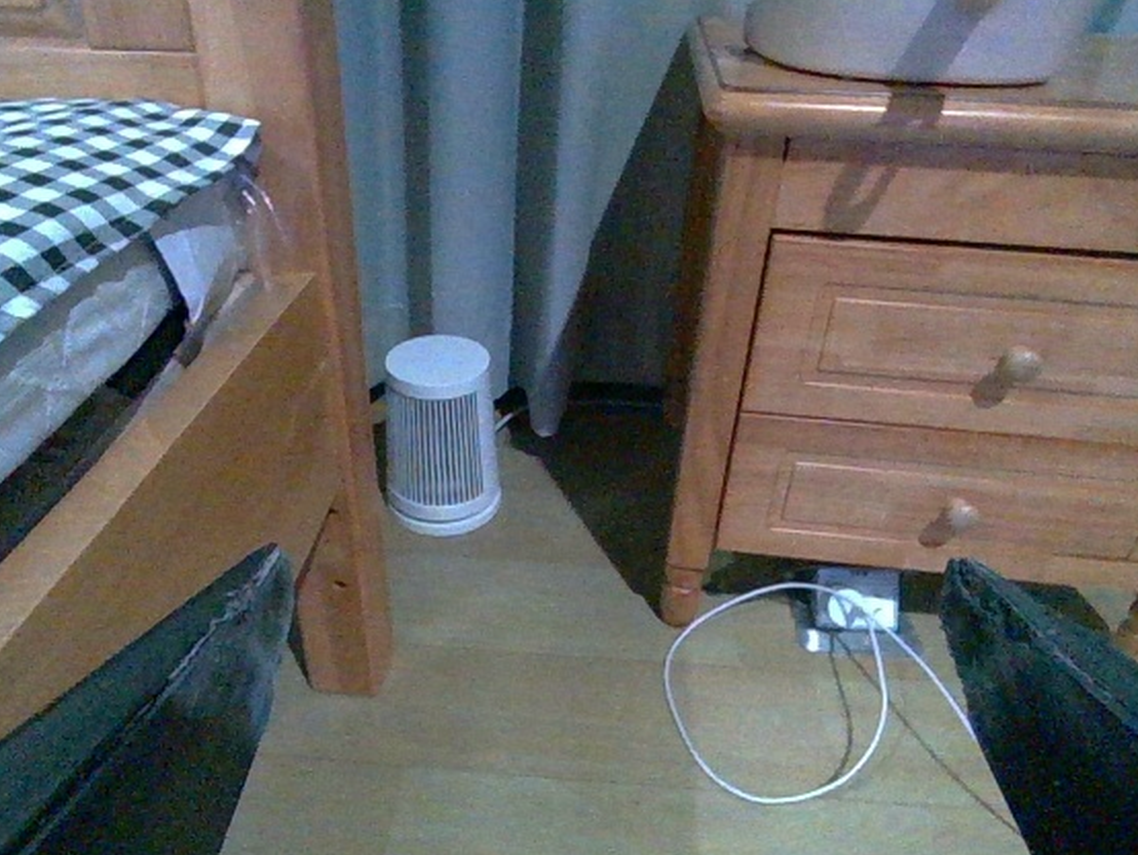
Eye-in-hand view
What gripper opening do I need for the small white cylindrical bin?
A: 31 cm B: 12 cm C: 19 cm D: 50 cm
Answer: B
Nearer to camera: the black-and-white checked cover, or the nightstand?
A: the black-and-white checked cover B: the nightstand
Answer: A
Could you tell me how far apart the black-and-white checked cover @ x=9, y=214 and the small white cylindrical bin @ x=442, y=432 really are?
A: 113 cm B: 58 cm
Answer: B
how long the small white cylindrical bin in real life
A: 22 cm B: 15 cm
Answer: A
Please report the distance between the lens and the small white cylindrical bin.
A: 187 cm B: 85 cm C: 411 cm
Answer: B
